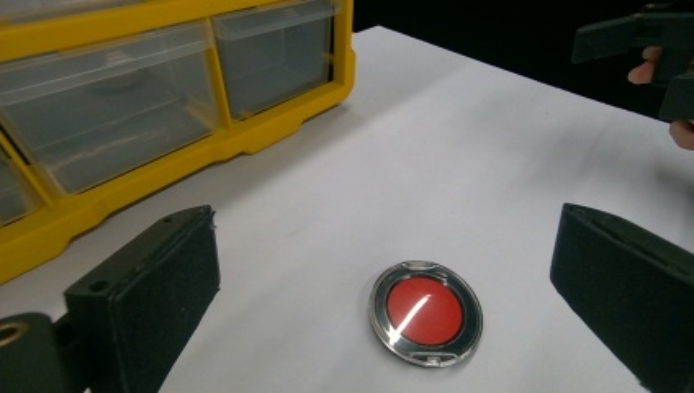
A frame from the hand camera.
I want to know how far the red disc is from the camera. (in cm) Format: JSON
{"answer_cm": 19.2}
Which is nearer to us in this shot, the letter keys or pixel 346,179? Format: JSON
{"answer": null}
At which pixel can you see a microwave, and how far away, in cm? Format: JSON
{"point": null, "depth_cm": null}
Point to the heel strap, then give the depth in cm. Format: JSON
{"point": null, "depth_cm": null}
